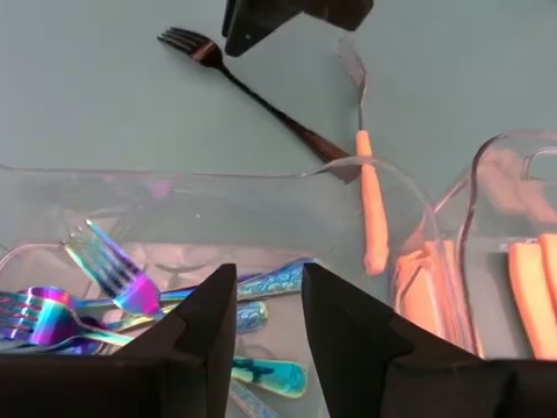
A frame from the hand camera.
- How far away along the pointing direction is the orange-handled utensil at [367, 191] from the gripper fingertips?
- Roughly 0.174 m
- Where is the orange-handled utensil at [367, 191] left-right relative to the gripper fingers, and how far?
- Right 0.090 m
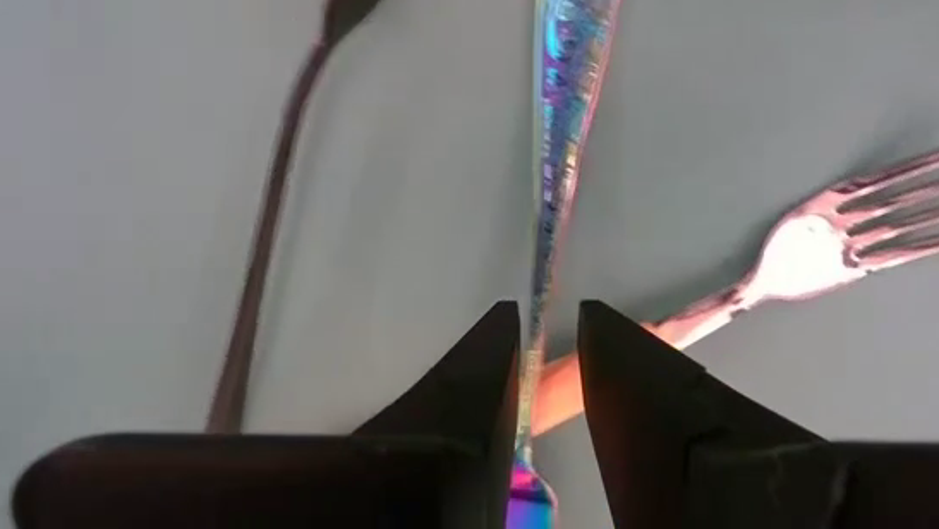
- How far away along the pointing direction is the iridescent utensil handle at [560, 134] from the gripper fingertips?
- Roughly 0.029 m
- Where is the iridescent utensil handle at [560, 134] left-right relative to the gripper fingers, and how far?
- Right 0.005 m
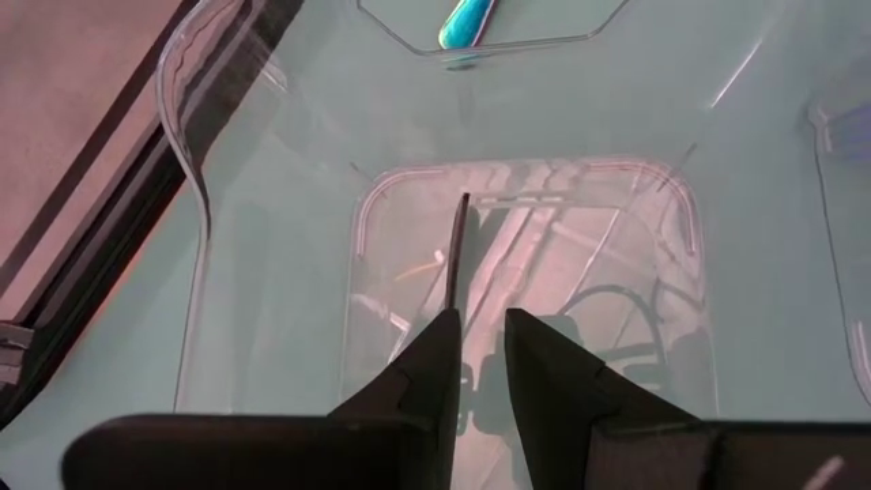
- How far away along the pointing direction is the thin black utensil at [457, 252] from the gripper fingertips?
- Roughly 0.082 m
